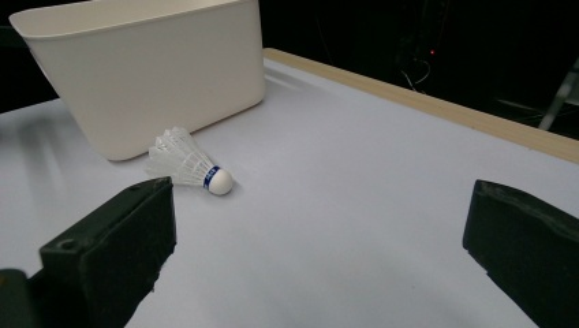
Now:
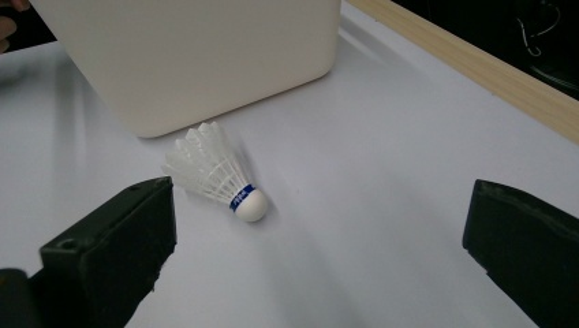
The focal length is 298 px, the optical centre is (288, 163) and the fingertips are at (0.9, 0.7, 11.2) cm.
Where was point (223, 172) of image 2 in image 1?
[195, 158]
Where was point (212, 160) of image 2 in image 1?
[185, 150]
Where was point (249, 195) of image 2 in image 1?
[217, 172]
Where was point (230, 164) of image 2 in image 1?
[199, 153]
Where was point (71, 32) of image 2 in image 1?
[63, 73]
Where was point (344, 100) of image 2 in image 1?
[278, 116]
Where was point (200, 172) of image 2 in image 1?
[176, 160]
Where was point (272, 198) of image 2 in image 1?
[235, 178]
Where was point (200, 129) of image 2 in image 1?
[173, 130]
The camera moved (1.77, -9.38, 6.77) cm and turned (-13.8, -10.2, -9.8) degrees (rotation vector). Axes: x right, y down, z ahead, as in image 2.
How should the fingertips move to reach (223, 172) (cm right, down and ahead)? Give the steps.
In image 1: (195, 158)
Lens distortion: small
With the camera's turn undone = (195, 158) rotated by (13.8, 10.2, 9.8) degrees = (257, 75)
Parallax in y = 75 - 172 = -97 px
Pixels from centre = 75 - 163 = -88 px
Depth = (focal length * move down - pixels from centre * move ahead) / parallax = (298 * (-9.38) - (-88) * 6.77) / (-97) = (-2795.24 - (-595.76)) / (-97) = -2199.48 / (-97) = 22.7 cm
Right of the camera = (x - centre x) * depth / focal length = (223 - 288) * 22.7 / 298 = -5.0 cm
Down from the camera = (y - centre y) * depth / focal length = (172 - 163) * 22.7 / 298 = 0.7 cm
From the fingertips = (right, down, depth) - fingertips = (-5.0, 0.7, 22.7) - (0.9, 0.7, 11.2) = (-5.9, 0.0, 11.5) cm
Is that point where the fingertips would close? no
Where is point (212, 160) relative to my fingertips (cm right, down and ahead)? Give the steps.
In image 1: (185, 150)
Lens distortion: small
With the camera's turn undone = (185, 150) rotated by (13.8, 10.2, 9.8) degrees = (248, 65)
Parallax in y = 65 - 160 = -95 px
Pixels from centre = 65 - 163 = -98 px
Depth = (focal length * move down - pixels from centre * move ahead) / parallax = (298 * (-9.38) - (-98) * 6.77) / (-95) = (-2795.24 - (-663.46)) / (-95) = -2131.78 / (-95) = 22.4 cm
Right of the camera = (x - centre x) * depth / focal length = (212 - 288) * 22.4 / 298 = -5.7 cm
Down from the camera = (y - centre y) * depth / focal length = (160 - 163) * 22.4 / 298 = -0.2 cm
From the fingertips = (right, down, depth) - fingertips = (-5.7, -0.2, 22.4) - (0.9, 0.7, 11.2) = (-6.6, -0.9, 11.2) cm
Is that point where the fingertips would close? no
